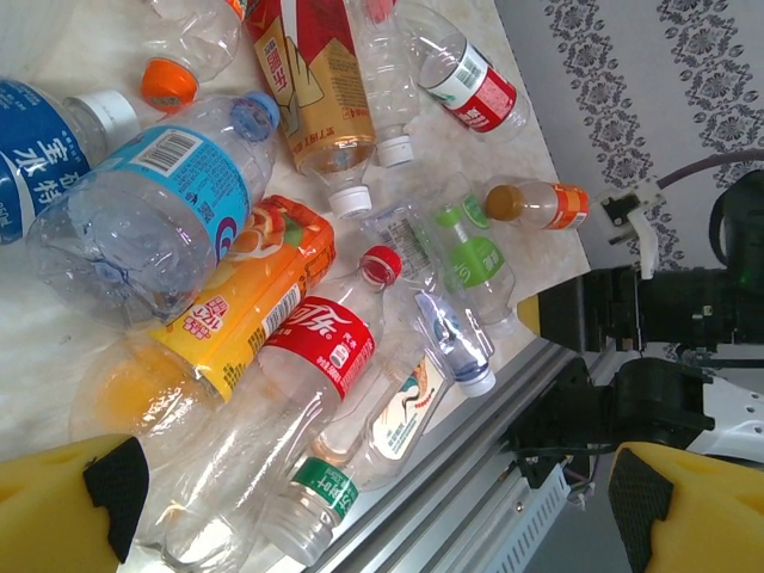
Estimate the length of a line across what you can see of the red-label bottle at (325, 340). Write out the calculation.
Actual span ≈ 5.6 cm
Edges: (292, 315), (363, 369)
Apparent span = √((363 - 292)² + (369 - 315)²) = 89 px
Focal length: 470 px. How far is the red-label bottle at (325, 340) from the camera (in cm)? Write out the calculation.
Distance from the camera = focal length · actual span / apparent span = 470 · 5.6 / 89 = 29.6 cm
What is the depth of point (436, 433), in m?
0.415
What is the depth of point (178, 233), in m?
0.202
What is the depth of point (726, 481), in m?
0.073
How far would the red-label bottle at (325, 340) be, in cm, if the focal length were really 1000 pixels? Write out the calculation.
Distance from the camera = focal length · actual span / apparent span = 1000 · 5.6 / 89 = 62.9 cm
